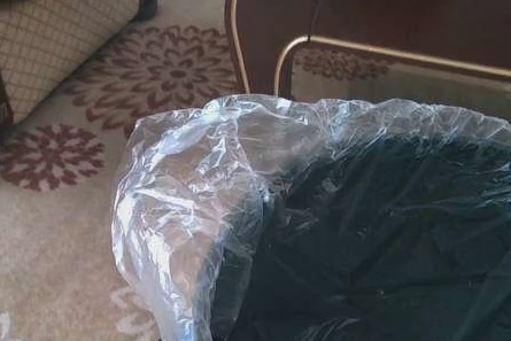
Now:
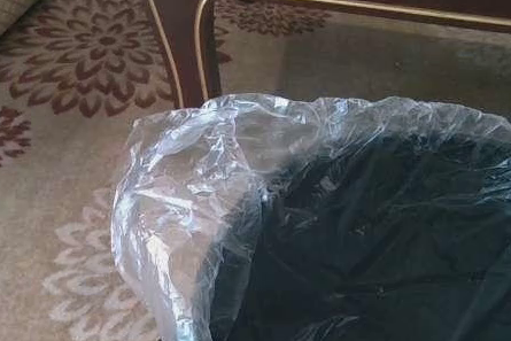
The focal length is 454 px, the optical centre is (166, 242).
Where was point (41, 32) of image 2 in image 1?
[117, 63]
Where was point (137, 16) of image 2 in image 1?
[206, 53]
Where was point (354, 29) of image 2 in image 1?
[417, 77]
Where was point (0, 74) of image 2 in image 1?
[78, 98]
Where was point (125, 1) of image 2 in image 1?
[196, 38]
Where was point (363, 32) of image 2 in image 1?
[427, 81]
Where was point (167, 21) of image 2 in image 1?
[249, 63]
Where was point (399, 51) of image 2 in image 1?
[462, 101]
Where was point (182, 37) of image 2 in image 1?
[262, 79]
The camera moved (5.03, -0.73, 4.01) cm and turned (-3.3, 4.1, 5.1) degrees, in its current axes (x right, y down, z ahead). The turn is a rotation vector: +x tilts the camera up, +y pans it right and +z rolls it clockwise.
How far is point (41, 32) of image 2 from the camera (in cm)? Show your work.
Same point in image 1: (117, 63)
Lens distortion: small
Corrected for the turn = (117, 63) rotated by (3.3, -4.1, -5.1) degrees = (65, 37)
Shift in x = 65 - 41 = 24 px
Pixels from centre = 65 - 166 = -101 px
Depth = (focal length * move right - pixels from centre * move ahead) / shift = (454 * 5.03 - (-101) * 4.01) / 24 = (2283.62 - (-405.01)) / 24 = 2688.63 / 24 = 112.0 cm
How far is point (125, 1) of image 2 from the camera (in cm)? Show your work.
Same point in image 1: (196, 38)
Lens distortion: small
Corrected for the turn = (196, 38) rotated by (3.3, -4.1, -5.1) degrees = (144, 5)
Shift in x = 144 - 125 = 19 px
Pixels from centre = 144 - 166 = -22 px
Depth = (focal length * move right - pixels from centre * move ahead) / shift = (454 * 5.03 - (-22) * 4.01) / 19 = (2283.62 - (-88.22)) / 19 = 2371.84 / 19 = 124.8 cm
